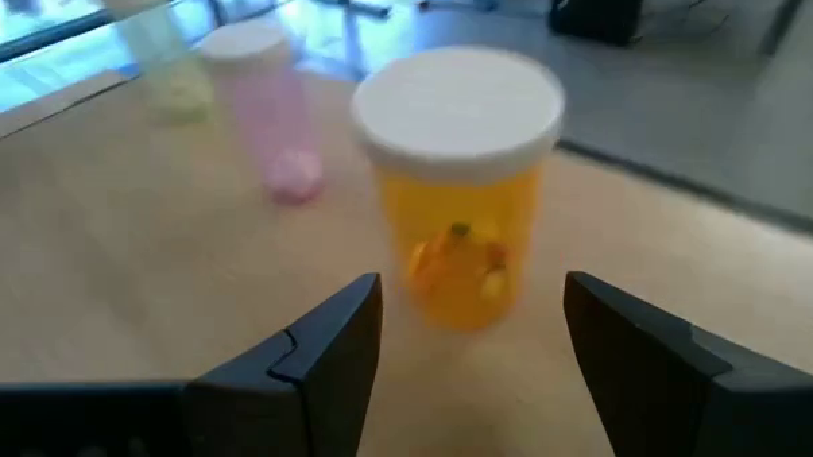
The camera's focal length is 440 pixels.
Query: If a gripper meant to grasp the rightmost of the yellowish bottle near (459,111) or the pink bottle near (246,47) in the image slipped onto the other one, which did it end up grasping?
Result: the pink bottle
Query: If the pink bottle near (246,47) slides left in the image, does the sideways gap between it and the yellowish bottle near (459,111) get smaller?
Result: no
